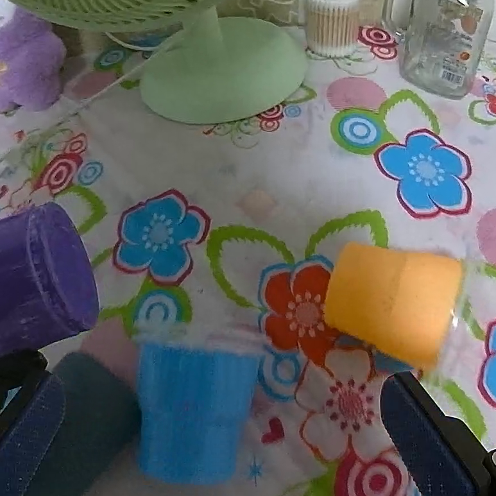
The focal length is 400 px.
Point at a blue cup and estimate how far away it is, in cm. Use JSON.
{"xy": [194, 391], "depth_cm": 18.1}
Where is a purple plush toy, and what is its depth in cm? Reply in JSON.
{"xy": [16, 52], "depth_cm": 34.7}
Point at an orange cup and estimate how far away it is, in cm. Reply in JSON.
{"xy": [390, 299], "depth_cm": 19.0}
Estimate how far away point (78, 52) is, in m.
0.451
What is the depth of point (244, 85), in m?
0.338
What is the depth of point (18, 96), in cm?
39.2
